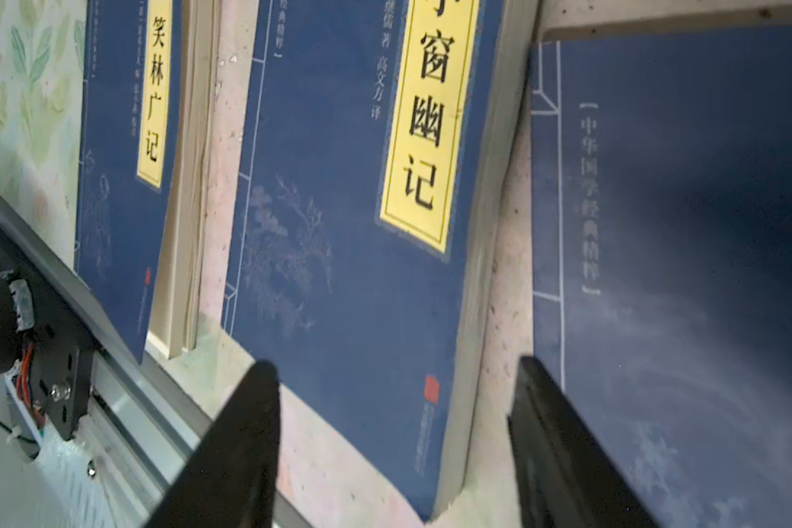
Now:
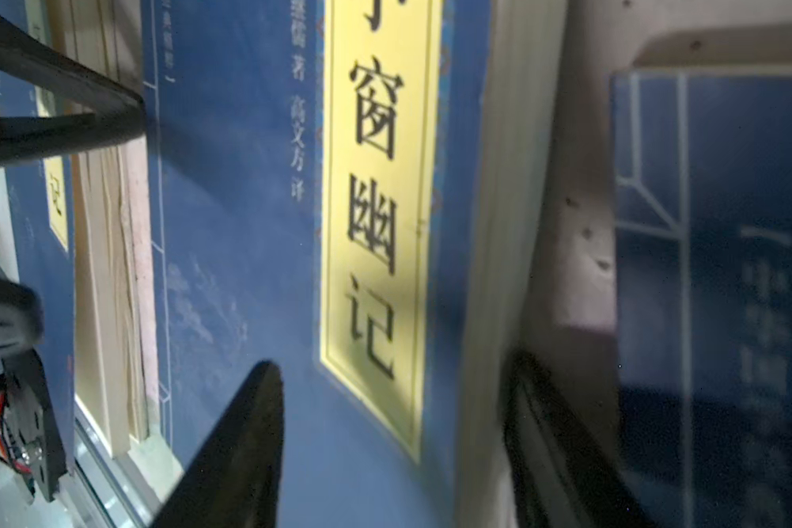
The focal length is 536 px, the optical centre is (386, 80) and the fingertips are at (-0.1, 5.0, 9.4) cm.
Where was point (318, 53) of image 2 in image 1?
[401, 30]
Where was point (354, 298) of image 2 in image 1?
[410, 168]
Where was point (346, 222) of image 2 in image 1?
[409, 124]
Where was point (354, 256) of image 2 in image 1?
[412, 143]
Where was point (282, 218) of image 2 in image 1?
[361, 133]
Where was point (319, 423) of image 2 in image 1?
[375, 259]
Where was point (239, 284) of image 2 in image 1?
[318, 186]
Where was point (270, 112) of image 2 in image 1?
[360, 68]
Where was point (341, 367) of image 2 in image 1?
[395, 216]
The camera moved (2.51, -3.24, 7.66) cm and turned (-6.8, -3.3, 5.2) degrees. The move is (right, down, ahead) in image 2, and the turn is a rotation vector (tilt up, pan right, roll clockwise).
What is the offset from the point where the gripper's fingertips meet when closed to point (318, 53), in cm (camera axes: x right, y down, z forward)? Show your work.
Same point in image 1: (401, 30)
Lens distortion: small
Corrected for the turn = (401, 30) rotated by (6.8, 3.3, -5.2) degrees = (425, -38)
Disparity in x = 425 - 318 = 107 px
Pixels from centre = 425 - 386 = 39 px
Depth = (focal length * move right - pixels from centre * move ahead) / disparity = (536 * 2.51 - 39 * 7.66) / 107 = (1345.36 - 298.74) / 107 = 1046.62 / 107 = 9.8 cm
Right of the camera = (x - centre x) * depth / focal length = (318 - 386) * 9.8 / 536 = -1.2 cm
Down from the camera = (y - centre y) * depth / focal length = (53 - 80) * 9.8 / 536 = -0.5 cm
Offset = (right, down, depth) - fingertips = (-1.2, -0.5, 9.8) - (-0.1, 5.0, 9.4) = (-1.1, -5.5, 0.4) cm
Between the fingers? no
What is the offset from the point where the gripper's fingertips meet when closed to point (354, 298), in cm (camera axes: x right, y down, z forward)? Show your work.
Same point in image 1: (410, 168)
Lens distortion: small
Corrected for the turn = (410, 168) rotated by (6.8, 3.3, -5.2) degrees = (446, 100)
Disparity in y = 100 - 298 = -198 px
Pixels from centre = 100 - 80 = 20 px
Depth = (focal length * move down - pixels from centre * move ahead) / disparity = (536 * (-3.24) - 20 * 7.66) / (-198) = (-1736.64 - 153.2) / (-198) = -1889.84 / (-198) = 9.5 cm
Right of the camera ≈ -0.6 cm
Down from the camera ≈ 3.6 cm
Offset = (right, down, depth) - fingertips = (-0.6, 3.6, 9.5) - (-0.1, 5.0, 9.4) = (-0.5, -1.4, 0.1) cm
Between the fingers? maybe
